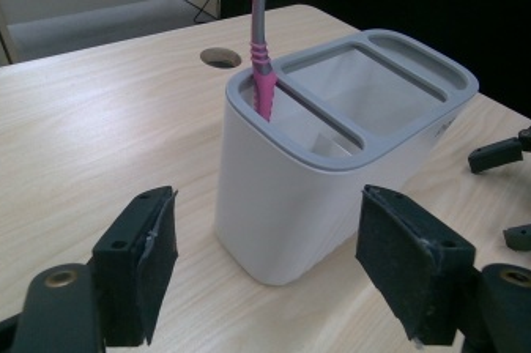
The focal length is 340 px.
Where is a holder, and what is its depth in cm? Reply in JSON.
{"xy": [295, 196], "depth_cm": 14.8}
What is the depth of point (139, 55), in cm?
38.1
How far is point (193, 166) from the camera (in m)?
0.279
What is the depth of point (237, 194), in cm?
18.3
